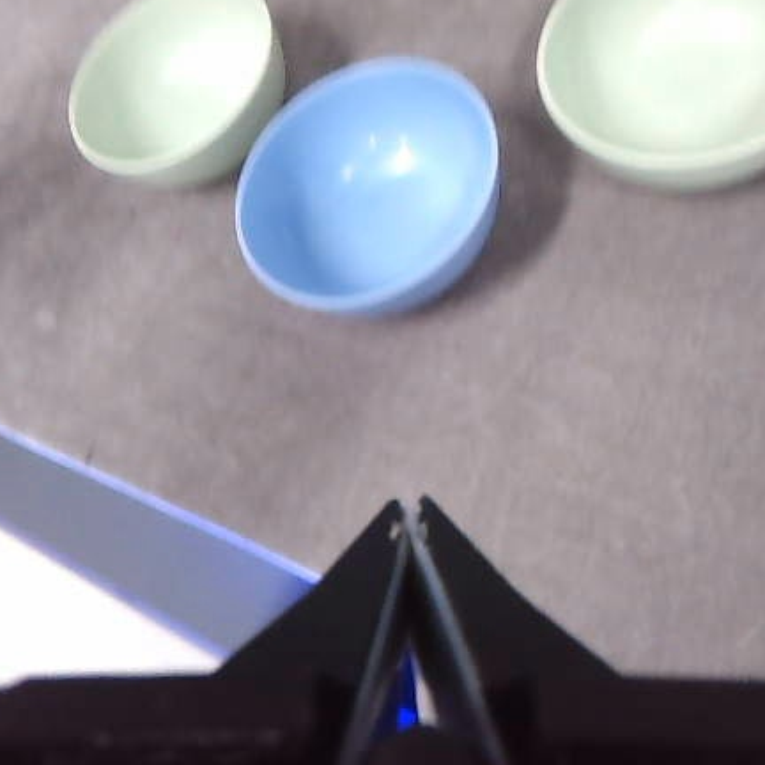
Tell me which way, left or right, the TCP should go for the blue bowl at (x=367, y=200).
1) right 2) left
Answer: 2)
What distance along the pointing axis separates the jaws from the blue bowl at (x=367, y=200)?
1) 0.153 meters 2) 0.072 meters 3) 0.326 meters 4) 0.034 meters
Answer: 3)
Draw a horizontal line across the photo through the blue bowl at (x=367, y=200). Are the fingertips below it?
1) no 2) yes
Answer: 2)
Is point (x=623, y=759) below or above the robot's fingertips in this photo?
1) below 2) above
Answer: 1)
